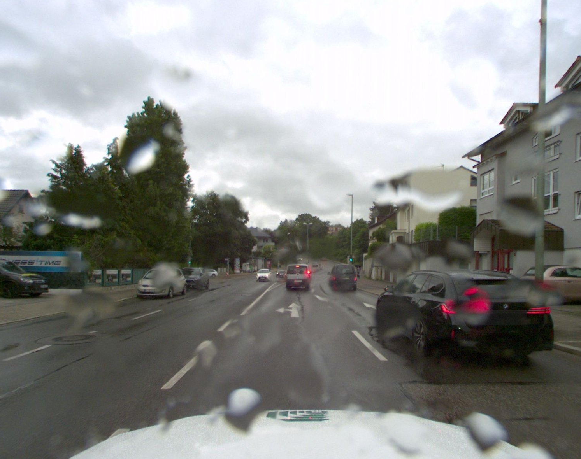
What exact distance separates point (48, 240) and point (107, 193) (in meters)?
5.85

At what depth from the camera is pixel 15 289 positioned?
15.9m

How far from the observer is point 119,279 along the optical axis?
74.6ft

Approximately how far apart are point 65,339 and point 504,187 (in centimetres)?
2549

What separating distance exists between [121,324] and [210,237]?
2562 inches

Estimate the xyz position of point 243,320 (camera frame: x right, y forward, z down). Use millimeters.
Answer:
(-1416, 10949, 2669)

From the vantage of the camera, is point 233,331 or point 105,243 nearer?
point 233,331

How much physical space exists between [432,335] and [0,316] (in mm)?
12670

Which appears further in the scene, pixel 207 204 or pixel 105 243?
pixel 207 204

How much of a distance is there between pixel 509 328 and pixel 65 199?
21924 mm

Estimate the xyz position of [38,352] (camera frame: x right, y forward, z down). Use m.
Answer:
(-4.64, 6.78, 2.24)

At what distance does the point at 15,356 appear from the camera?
6541 mm

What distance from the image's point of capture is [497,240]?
19381 mm

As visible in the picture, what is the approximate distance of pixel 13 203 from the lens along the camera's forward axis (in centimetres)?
3415

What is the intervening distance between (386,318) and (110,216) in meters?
19.2

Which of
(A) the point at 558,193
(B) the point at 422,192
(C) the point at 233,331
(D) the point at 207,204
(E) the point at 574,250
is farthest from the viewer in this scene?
(D) the point at 207,204

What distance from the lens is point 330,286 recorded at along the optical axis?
28.7 metres

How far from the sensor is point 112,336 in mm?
8489

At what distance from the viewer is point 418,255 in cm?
2866

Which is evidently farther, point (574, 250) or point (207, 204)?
point (207, 204)

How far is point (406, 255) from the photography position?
104 ft

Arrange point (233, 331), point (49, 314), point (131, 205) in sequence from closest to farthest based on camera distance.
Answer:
point (233, 331) → point (49, 314) → point (131, 205)

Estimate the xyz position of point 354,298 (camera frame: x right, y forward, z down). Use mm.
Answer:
(3218, 18743, 3447)
